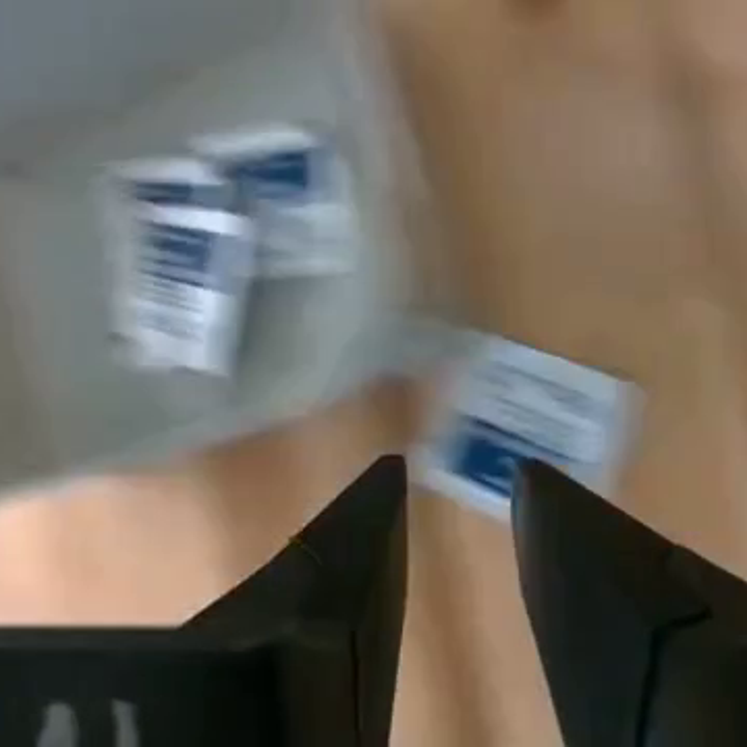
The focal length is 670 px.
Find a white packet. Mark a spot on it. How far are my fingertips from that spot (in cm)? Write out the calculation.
Where the fingertips would meet: at (470, 497), depth ≈ 11.0 cm
White packet: at (523, 422), depth ≈ 19.7 cm
Forward = object depth − fingertip depth = 19.7 − 11.0 = 8.7 cm
Right of the fingertips ≈ 2.4 cm
Down from the fingertips ≈ -0.7 cm
Total distance = √(forward² + right² + down²) = √(8.7² + 2.4² + (-0.7)²) = 9.1 cm
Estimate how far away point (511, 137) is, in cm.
19.9
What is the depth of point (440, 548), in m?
0.207
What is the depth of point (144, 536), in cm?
25.1
